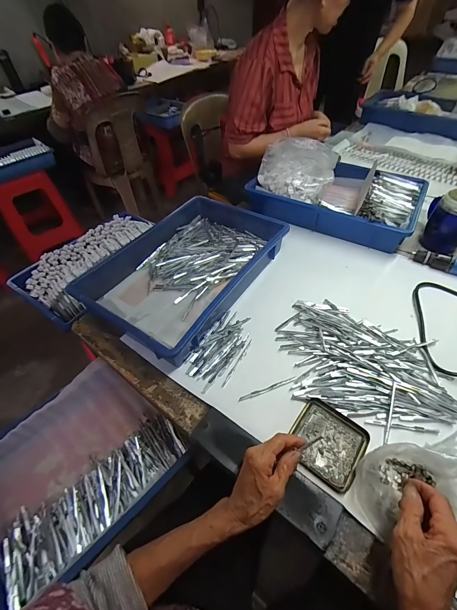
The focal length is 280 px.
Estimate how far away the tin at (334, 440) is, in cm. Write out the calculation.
Edges: (293, 423), (357, 465)
Physical span ≈ 11.1 cm
Apparent span = sqrt((357 - 293)^2 + (465 - 423)^2) = 77 px
Depth = focal length * physical span / apparent span = 280 * 11.1 / 77 = 40.4 cm
